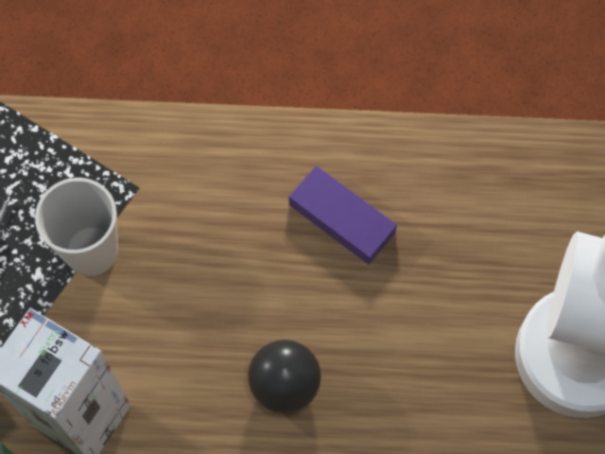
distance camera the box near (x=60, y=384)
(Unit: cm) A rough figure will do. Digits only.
98

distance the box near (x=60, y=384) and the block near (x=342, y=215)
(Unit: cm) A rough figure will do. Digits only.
35

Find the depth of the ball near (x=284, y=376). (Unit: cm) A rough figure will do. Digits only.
111

